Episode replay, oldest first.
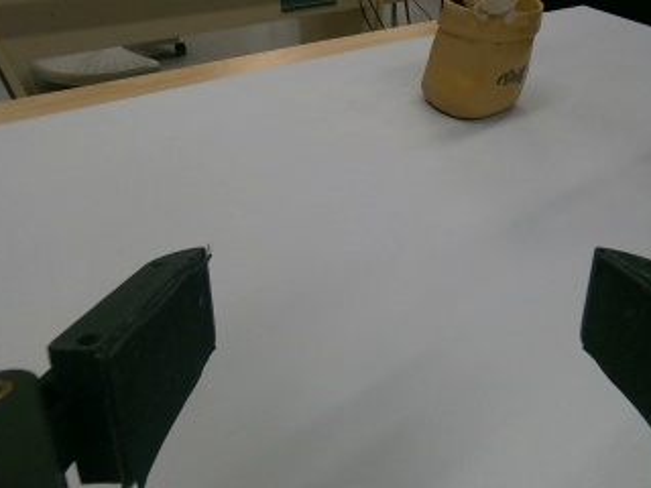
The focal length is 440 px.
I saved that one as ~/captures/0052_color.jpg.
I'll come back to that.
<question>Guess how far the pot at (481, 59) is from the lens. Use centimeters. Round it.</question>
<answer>31cm.</answer>
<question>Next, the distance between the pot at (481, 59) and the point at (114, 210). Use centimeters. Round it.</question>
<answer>27cm.</answer>
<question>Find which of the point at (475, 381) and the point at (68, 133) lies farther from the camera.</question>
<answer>The point at (68, 133).</answer>
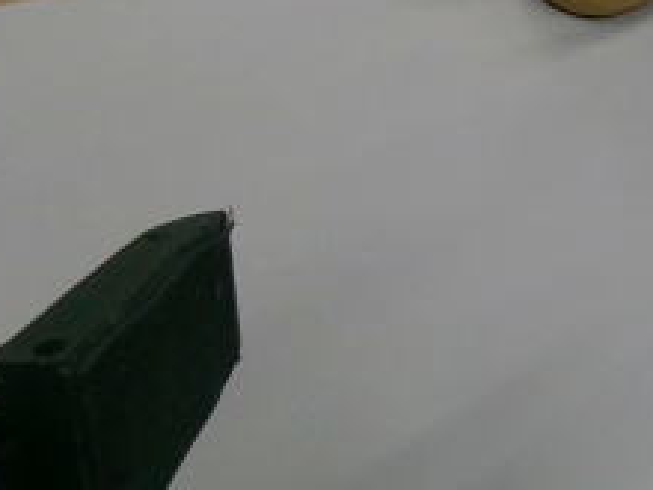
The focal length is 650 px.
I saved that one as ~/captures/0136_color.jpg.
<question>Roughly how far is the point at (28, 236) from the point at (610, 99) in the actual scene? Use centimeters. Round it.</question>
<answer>24cm.</answer>
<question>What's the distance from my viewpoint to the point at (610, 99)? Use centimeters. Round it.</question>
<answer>27cm.</answer>
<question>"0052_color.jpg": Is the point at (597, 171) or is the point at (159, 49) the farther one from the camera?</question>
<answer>The point at (159, 49).</answer>
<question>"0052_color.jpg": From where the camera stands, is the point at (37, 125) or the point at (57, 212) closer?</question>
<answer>The point at (57, 212).</answer>
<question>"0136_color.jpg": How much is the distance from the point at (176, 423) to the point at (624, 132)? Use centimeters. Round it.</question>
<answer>23cm.</answer>
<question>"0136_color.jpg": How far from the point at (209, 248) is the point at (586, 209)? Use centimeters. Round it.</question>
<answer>18cm.</answer>
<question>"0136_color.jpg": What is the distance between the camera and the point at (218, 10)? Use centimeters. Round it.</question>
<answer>35cm.</answer>
